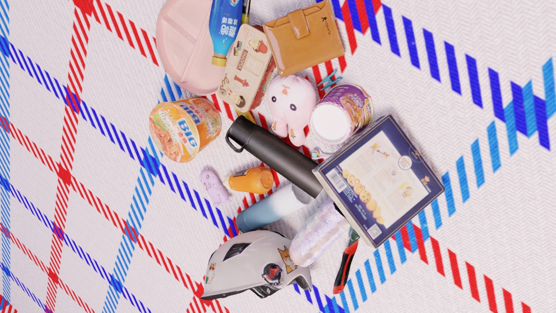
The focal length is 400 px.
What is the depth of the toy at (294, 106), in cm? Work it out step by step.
Edges: (294, 75), (294, 145)
Real size: about 15.0 cm
Apparent size = 145 - 75 = 70 px
Depth = focal length * real size / apparent size = 400 * 15.0 / 70 = 85.7 cm
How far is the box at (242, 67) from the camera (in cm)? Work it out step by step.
Edges: (261, 27), (229, 104)
Real size: about 17.8 cm
Apparent size = sqrt((261 - 229)^2 + (104 - 27)^2) = 83 px
Depth = focal length * real size / apparent size = 400 * 17.8 / 83 = 85.8 cm
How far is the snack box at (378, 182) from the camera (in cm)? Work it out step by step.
Edges: (350, 140), (411, 220)
Real size: about 18.9 cm
Apparent size = sqrt((411 - 350)^2 + (220 - 140)^2) = 101 px
Depth = focal length * real size / apparent size = 400 * 18.9 / 101 = 74.9 cm
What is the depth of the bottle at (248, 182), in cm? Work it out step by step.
Edges: (223, 182), (273, 182)
Real size: about 12.4 cm
Apparent size = 273 - 223 = 50 px
Depth = focal length * real size / apparent size = 400 * 12.4 / 50 = 99.2 cm
